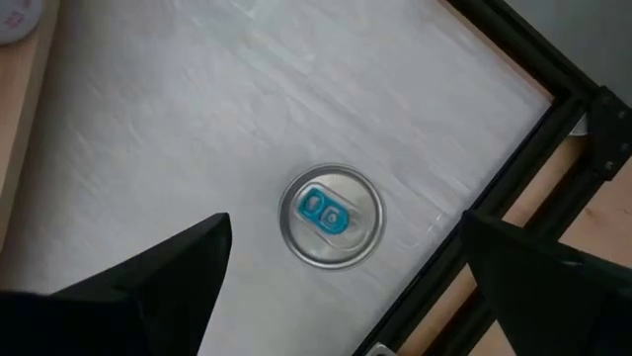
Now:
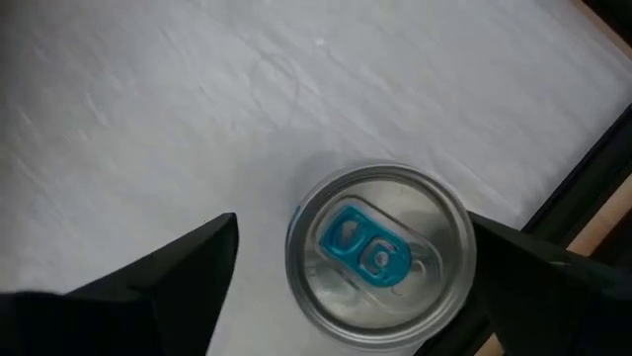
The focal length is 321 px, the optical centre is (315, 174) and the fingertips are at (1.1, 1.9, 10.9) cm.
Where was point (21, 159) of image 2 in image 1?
[75, 169]
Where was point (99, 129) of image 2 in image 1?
[135, 144]
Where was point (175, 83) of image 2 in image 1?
[194, 110]
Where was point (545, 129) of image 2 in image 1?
[476, 140]
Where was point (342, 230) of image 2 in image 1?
[310, 201]
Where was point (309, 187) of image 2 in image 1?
[290, 180]
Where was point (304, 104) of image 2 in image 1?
[293, 126]
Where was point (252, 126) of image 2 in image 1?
[253, 142]
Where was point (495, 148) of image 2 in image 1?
[438, 155]
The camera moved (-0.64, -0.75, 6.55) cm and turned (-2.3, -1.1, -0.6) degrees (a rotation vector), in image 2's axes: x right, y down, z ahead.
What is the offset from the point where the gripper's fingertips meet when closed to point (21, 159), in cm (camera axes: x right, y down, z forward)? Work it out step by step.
Same point in image 1: (75, 169)
Lens distortion: small
With the camera's turn undone = (75, 169) rotated by (2.3, 1.1, 0.6) degrees = (84, 154)
Parallax in x = 84 - 21 = 63 px
Pixels from centre = 84 - 315 = -231 px
Depth = (focal length · move right - pixels from centre · move ahead) / parallax = (321 · (-0.64) - (-231) · 6.55) / 63 = (-205.44 - (-1513.05)) / 63 = 1307.61 / 63 = 20.8 cm
Right of the camera ≈ -19.3 cm
Down from the camera ≈ -0.9 cm
Offset = (right, down, depth) - fingertips = (-19.3, -0.9, 20.8) - (1.1, 1.9, 10.9) = (-20.4, -2.8, 9.9) cm
Is that point where the fingertips would close? no
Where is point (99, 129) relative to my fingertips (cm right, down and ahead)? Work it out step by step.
Same point in image 1: (135, 144)
Lens distortion: small
With the camera's turn undone = (135, 144) rotated by (2.3, 1.1, 0.6) degrees = (143, 129)
Parallax in x = 143 - 99 = 44 px
Pixels from centre = 143 - 315 = -172 px
Depth = (focal length · move right - pixels from centre · move ahead) / parallax = (321 · (-0.64) - (-172) · 6.55) / 44 = (-205.44 - (-1126.6)) / 44 = 921.16 / 44 = 20.9 cm
Right of the camera ≈ -14.2 cm
Down from the camera ≈ -3.0 cm
Offset = (right, down, depth) - fingertips = (-14.2, -3.0, 20.9) - (1.1, 1.9, 10.9) = (-15.3, -4.9, 10.0) cm
Is that point where the fingertips would close? no
